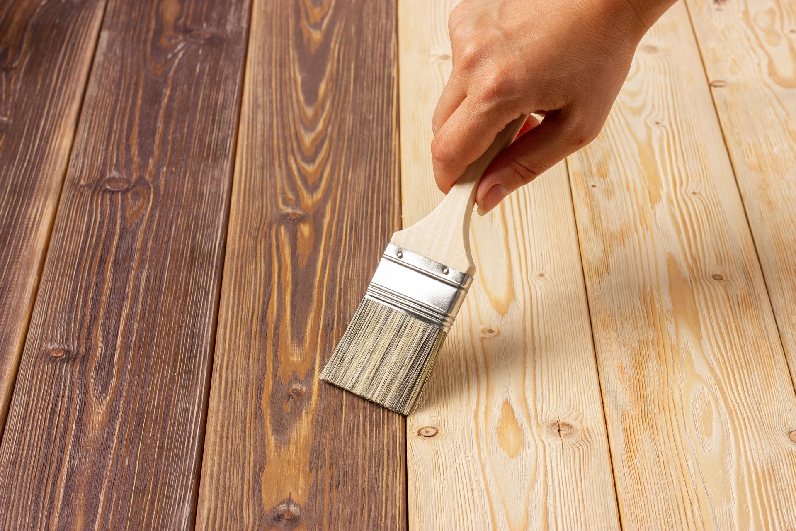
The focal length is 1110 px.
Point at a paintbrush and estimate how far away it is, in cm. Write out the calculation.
Location: (413, 298)
Edge pixels: (363, 395), (520, 116)
Apparent span = sqrt((520 - 363)^2 + (395 - 116)^2) = 320 px
Real span ≈ 16.9 cm
Depth = focal length * real span / apparent span = 1110 * 16.9 / 320 = 58.6 cm
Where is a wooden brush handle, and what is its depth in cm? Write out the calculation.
Location: (455, 213)
Edge pixels: (427, 256), (524, 115)
Apparent span = sqrt((524 - 427)^2 + (256 - 115)^2) = 171 px
Real span ≈ 9.1 cm
Depth = focal length * real span / apparent span = 1110 * 9.1 / 171 = 59.1 cm
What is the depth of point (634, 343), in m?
0.615
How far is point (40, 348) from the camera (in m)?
0.604
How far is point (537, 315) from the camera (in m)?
0.627
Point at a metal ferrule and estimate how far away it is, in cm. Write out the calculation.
Location: (418, 286)
Edge pixels: (376, 270), (461, 303)
Apparent span = sqrt((461 - 376)^2 + (303 - 270)^2) = 91 px
Real span ≈ 4.8 cm
Depth = focal length * real span / apparent span = 1110 * 4.8 / 91 = 58.5 cm
